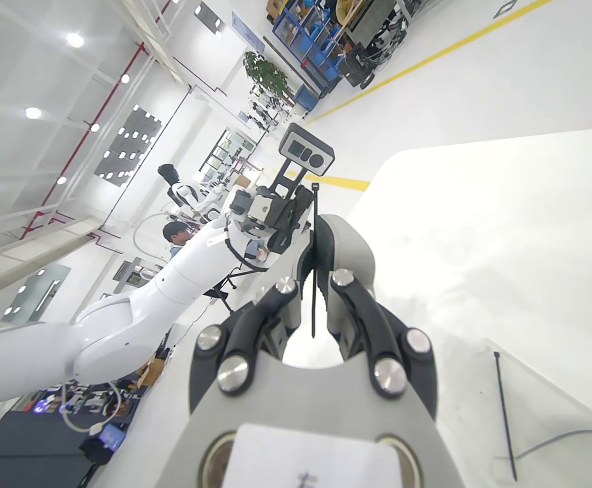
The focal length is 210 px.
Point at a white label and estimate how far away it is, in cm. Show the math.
Pixel: (268, 456)
Edges: (231, 456), (397, 456)
Size in pixels = 397 - 231 = 166 px
Physical size ≈ 3.6 cm
Depth = focal length × physical size / size in pixels = 210 × 3.6 / 166 = 4.6 cm
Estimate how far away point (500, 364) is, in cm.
21.5
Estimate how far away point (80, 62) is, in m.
4.18
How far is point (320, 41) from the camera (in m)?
3.92
